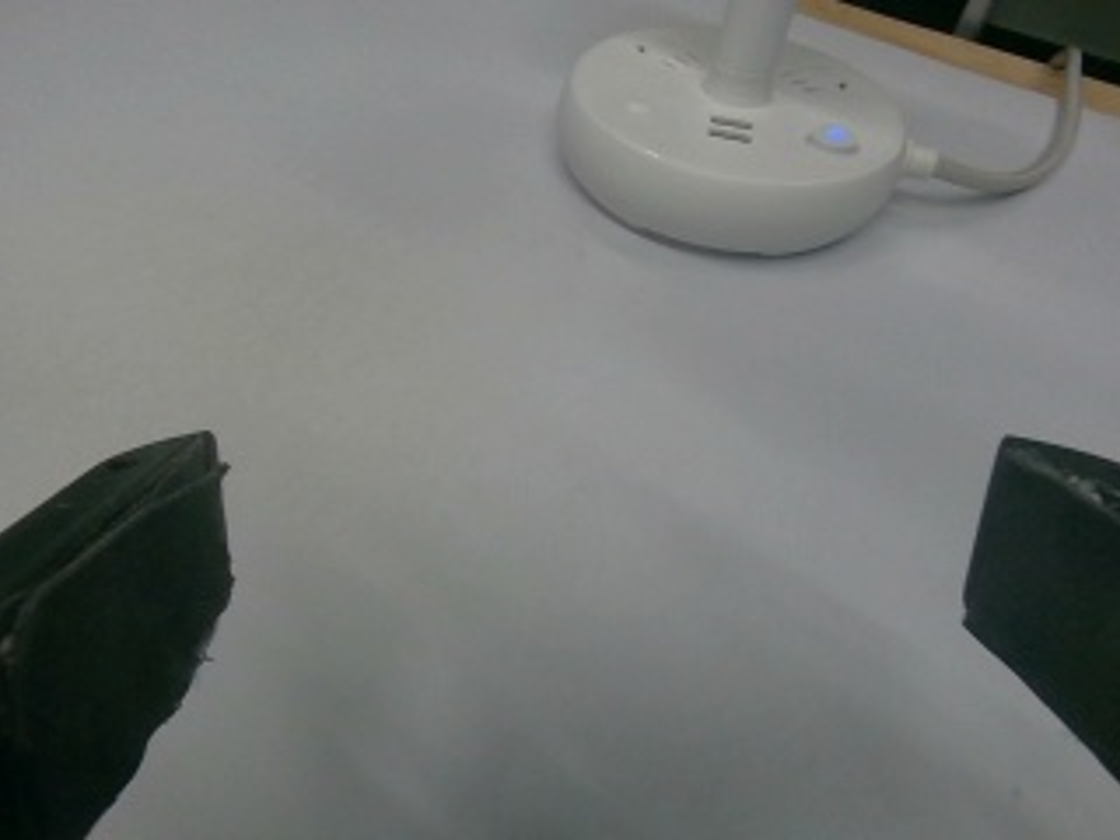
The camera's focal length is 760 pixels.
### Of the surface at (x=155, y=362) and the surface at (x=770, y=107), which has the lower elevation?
The surface at (x=155, y=362) is lower.

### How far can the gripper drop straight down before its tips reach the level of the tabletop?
The tips are 2.3 inches up.

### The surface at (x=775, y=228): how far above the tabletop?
It's 0.6 inches up.

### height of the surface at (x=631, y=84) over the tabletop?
Its height is 1.2 inches.

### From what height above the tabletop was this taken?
It's 5.8 inches up.

